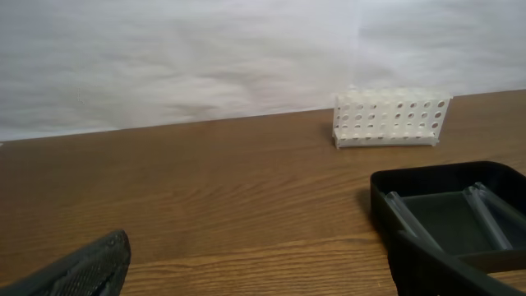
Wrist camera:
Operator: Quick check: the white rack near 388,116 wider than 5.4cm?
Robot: Yes.
